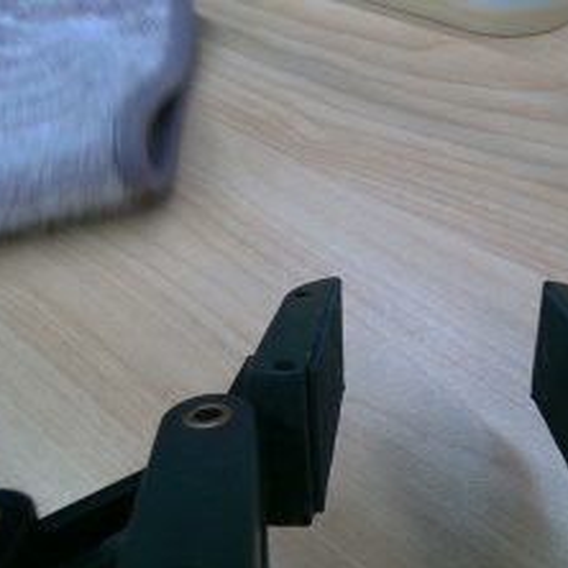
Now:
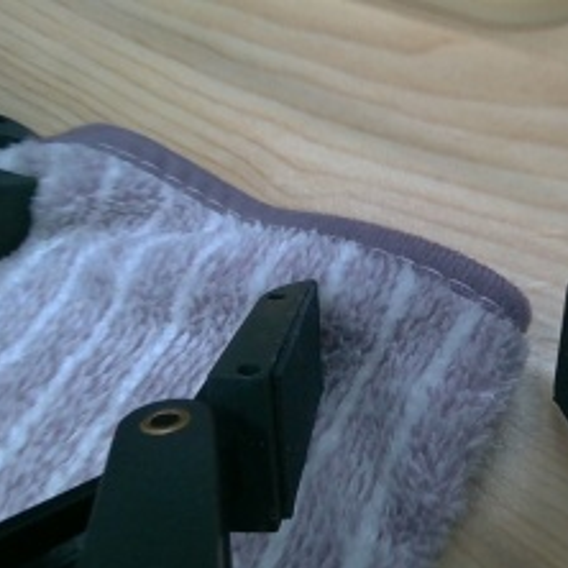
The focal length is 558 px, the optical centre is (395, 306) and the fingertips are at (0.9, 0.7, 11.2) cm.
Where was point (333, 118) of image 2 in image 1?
[349, 92]
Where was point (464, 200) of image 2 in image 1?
[446, 150]
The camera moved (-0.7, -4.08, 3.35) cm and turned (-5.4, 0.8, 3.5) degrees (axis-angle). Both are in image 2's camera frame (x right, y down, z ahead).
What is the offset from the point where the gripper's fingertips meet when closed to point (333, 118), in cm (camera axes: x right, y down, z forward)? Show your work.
Match in image 1: (349, 92)
Lens distortion: small
Without the rotation = (349, 92) rotated by (5.4, -0.8, -3.5) degrees = (324, 33)
Disparity in y = 33 - 118 = -85 px
Pixels from centre = 33 - 306 = -273 px
Depth = (focal length * move down - pixels from centre * move ahead) / disparity = (558 * (-4.08) - (-273) * 3.35) / (-85) = (-2276.64 - (-914.55)) / (-85) = -1362.09 / (-85) = 16.0 cm
Right of the camera = (x - centre x) * depth / focal length = (333 - 395) * 16.0 / 558 = -1.8 cm
Down from the camera = (y - centre y) * depth / focal length = (118 - 306) * 16.0 / 558 = -5.4 cm
Offset = (right, down, depth) - fingertips = (-1.8, -5.4, 16.0) - (0.9, 0.7, 11.2) = (-2.7, -6.1, 4.8) cm
Is that point where the fingertips would close? no
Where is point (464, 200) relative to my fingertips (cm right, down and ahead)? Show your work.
Match in image 1: (446, 150)
Lens distortion: small
Without the rotation = (446, 150) rotated by (5.4, -0.8, -3.5) degrees = (428, 89)
Disparity in y = 89 - 200 = -111 px
Pixels from centre = 89 - 306 = -217 px
Depth = (focal length * move down - pixels from centre * move ahead) / disparity = (558 * (-4.08) - (-217) * 3.35) / (-111) = (-2276.64 - (-726.95)) / (-111) = -1549.69 / (-111) = 14.0 cm
Right of the camera = (x - centre x) * depth / focal length = (464 - 395) * 14.0 / 558 = 1.7 cm
Down from the camera = (y - centre y) * depth / focal length = (200 - 306) * 14.0 / 558 = -2.7 cm
Offset = (right, down, depth) - fingertips = (1.7, -2.7, 14.0) - (0.9, 0.7, 11.2) = (0.8, -3.4, 2.8) cm
Is that point where the fingertips would close? no
